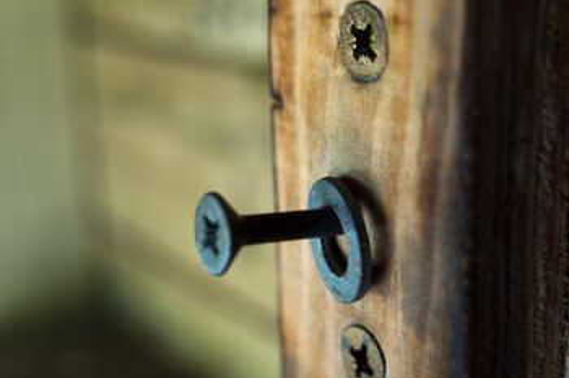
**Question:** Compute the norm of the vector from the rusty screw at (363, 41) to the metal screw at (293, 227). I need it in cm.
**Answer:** approx 2.2 centimeters

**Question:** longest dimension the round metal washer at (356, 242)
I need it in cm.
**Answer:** Maybe 1.4 centimeters.

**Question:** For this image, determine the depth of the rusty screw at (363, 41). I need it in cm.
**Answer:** The depth is 15.5 centimeters.

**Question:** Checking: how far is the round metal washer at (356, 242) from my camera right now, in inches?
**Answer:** About 6.2 inches from the camera.

